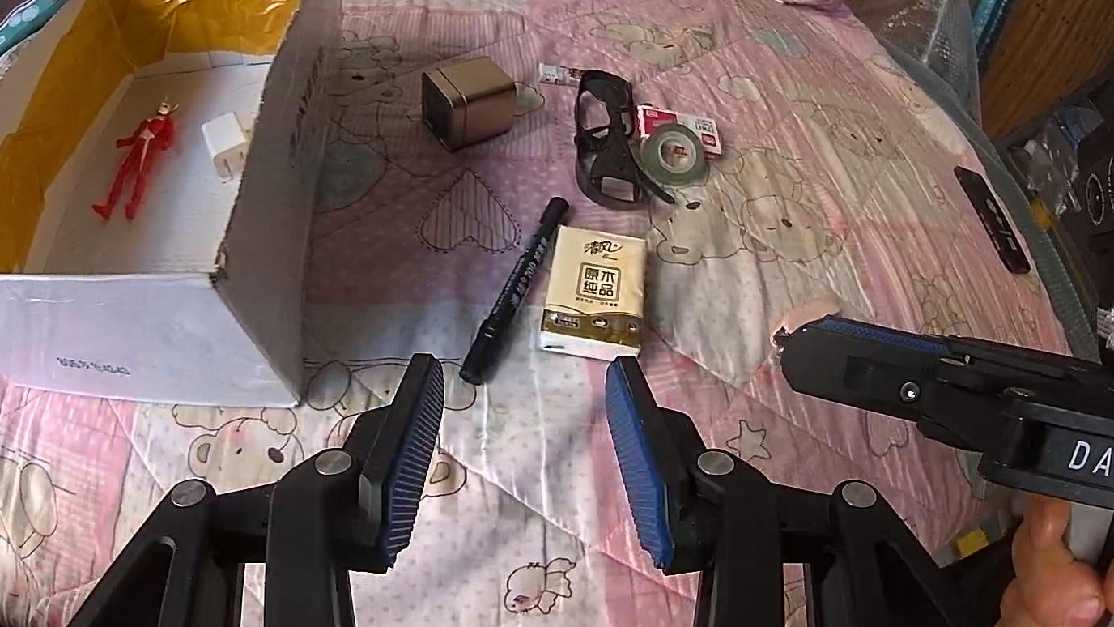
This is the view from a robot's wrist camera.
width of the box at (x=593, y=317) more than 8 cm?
no
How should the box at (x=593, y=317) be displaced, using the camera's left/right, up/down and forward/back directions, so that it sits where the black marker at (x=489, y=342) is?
5.4 cm left, then 1.3 cm down, then 0.0 cm back
